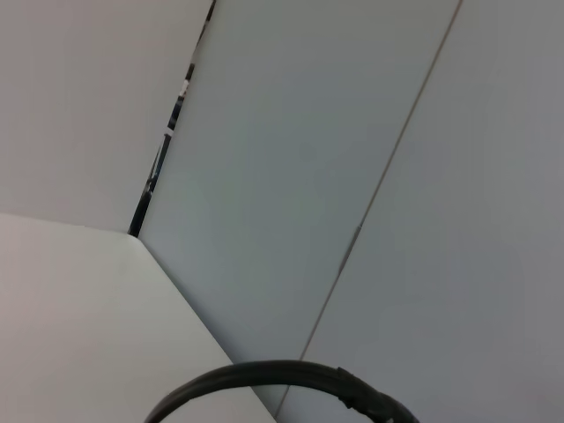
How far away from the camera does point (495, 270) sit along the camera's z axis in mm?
400

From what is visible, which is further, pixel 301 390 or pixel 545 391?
pixel 301 390

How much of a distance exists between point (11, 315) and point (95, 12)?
0.375 m

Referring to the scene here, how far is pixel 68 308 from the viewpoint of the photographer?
55.6cm

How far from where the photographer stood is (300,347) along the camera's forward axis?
0.537 metres

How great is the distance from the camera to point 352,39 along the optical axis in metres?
0.543

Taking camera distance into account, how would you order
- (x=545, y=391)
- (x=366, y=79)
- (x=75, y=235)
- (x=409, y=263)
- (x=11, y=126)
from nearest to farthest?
(x=545, y=391) → (x=409, y=263) → (x=366, y=79) → (x=11, y=126) → (x=75, y=235)

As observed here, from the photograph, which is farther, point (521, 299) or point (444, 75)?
point (444, 75)

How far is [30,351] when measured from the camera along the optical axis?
466 millimetres

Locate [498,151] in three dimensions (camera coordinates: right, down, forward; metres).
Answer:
(0.162, -0.047, 0.413)

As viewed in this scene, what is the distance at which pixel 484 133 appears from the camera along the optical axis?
1.389 feet

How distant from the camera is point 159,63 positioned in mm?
728

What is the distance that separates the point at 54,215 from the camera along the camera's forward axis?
74.8 cm

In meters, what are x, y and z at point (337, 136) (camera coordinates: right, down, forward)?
(0.051, -0.077, 0.539)

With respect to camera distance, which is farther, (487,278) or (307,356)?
(307,356)

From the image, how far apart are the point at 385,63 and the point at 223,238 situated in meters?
0.288

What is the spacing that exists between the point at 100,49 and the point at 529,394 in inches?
23.92

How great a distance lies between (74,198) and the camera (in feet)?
2.468

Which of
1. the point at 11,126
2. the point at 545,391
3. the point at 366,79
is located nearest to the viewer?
the point at 545,391

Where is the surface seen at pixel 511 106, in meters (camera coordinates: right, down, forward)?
(0.170, -0.081, 0.410)

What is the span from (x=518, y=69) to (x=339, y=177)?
18.7 centimetres

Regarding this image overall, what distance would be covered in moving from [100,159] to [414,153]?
0.464 metres
